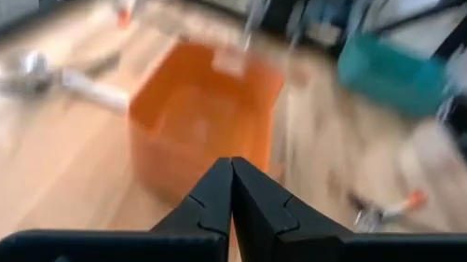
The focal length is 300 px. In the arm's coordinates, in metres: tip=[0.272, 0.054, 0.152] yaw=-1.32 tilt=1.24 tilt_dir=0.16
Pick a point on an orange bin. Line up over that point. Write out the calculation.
Orange bin: pixel (200, 108)
Spot straight below the gripper: below the picture
Error right in the picture ≈ 0.025 m
Error up in the picture ≈ 0.252 m
Picture right, in the arm's axes = (cos(yaw), sin(yaw)) = (cos(-1.32), sin(-1.32)) = (0.248, -0.969)
Picture up, in the arm's axes = (-sin(yaw), cos(yaw)) = (0.969, 0.248)
Move = error right * picture right + error up * picture up = 0.025 * (0.248, -0.969) + 0.252 * (0.969, 0.248) = (0.250, 0.038) m
New position = tip + move = (0.272, 0.054) + (0.250, 0.038) = (0.522, 0.092) m
Distance to move = sqrt(0.250^2 + 0.038^2) = 0.253 m
Lined up already (within 0.02 m)? 0.253 >= 0.02, so no
